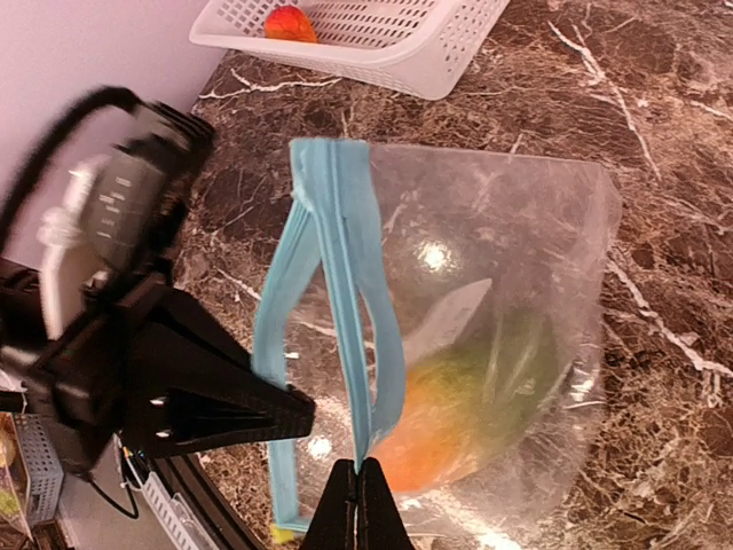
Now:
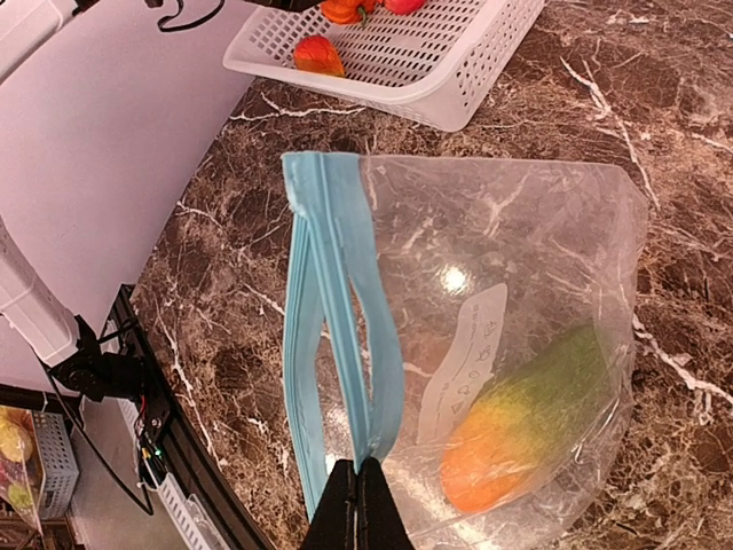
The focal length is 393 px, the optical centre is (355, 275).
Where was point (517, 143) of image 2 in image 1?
[505, 111]
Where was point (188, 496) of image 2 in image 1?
[173, 495]
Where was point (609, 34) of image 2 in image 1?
[599, 0]
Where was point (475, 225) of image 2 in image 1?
[463, 198]
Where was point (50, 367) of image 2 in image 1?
[24, 368]
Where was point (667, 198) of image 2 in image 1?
[668, 168]
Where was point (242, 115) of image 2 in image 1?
[212, 93]
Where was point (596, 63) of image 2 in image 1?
[587, 28]
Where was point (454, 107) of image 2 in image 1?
[436, 73]
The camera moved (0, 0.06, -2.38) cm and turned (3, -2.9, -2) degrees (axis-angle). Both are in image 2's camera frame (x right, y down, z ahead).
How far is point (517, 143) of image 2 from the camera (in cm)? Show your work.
Same point in image 1: (505, 111)
Lens distortion: too large to triangulate
Depth by eye ≈ 29.4 cm
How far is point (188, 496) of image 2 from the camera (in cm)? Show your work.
Same point in image 1: (173, 495)
Lens distortion: too large to triangulate
Depth by eye ≈ 39.1 cm
